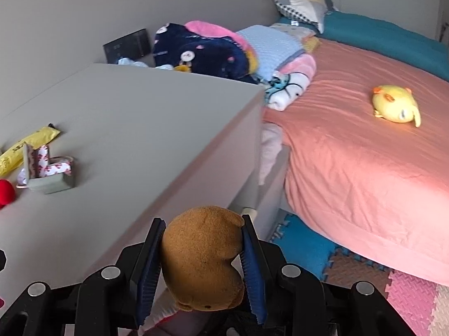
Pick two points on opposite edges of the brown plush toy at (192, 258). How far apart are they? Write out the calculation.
Real size ≈ 2.9 cm
Edge pixels: (161, 259), (234, 258)
Apparent size = √((234 - 161)² + (259 - 258)²) = 73 px
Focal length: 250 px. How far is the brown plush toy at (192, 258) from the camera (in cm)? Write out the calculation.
Depth = focal length · real size / apparent size = 250 · 2.9 / 73 = 9.9 cm
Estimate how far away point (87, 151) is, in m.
0.314
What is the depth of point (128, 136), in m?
0.330
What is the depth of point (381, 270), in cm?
77.0
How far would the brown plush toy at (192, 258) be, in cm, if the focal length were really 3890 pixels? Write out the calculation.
Depth = focal length · real size / apparent size = 3890 · 2.9 / 73 = 154.5 cm
